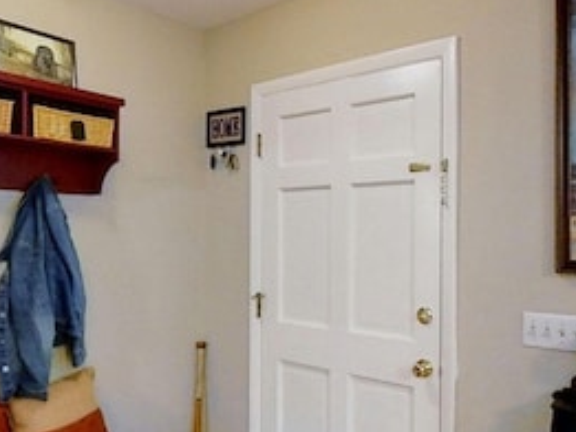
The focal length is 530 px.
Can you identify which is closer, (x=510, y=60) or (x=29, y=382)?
(x=510, y=60)

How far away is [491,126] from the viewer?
1803 mm

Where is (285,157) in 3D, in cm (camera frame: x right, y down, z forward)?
(1, -27, 247)

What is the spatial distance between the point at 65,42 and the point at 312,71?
1.06 metres

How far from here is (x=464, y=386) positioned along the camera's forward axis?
1830 mm

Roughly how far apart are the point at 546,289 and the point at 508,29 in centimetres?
90

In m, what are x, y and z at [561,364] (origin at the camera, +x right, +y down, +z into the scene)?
(0.90, 0.49, 1.61)

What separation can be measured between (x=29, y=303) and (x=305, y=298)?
43.2 inches

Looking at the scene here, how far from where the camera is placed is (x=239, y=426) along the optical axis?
262cm

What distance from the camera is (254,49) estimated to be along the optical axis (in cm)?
265

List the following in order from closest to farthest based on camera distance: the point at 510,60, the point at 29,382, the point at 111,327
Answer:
the point at 510,60
the point at 29,382
the point at 111,327

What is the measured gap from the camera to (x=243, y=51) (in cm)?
270

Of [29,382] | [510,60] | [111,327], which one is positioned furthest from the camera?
[111,327]

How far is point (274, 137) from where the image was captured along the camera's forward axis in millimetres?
2519

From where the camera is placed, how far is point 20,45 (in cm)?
229

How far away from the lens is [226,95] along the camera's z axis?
2786mm

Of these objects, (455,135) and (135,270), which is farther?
(135,270)

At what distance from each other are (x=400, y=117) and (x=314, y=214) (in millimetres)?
577

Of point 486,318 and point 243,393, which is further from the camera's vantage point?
point 243,393

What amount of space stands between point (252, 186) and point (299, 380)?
36.9 inches

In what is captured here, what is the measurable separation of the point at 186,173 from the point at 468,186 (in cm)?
152

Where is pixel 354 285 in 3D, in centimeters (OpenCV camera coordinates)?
(29, 29, 219)

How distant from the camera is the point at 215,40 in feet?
9.40
